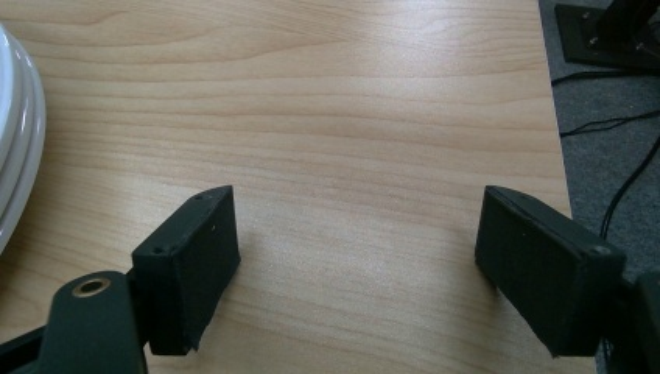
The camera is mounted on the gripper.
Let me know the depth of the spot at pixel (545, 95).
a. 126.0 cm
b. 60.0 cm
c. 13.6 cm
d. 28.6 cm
c
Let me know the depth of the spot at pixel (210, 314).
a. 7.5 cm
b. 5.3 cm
a
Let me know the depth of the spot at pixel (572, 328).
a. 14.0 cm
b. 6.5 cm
b
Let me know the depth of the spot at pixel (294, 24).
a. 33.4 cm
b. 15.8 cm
b
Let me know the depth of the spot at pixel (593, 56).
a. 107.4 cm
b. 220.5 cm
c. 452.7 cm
a
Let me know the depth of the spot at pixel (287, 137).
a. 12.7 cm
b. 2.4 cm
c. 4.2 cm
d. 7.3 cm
a
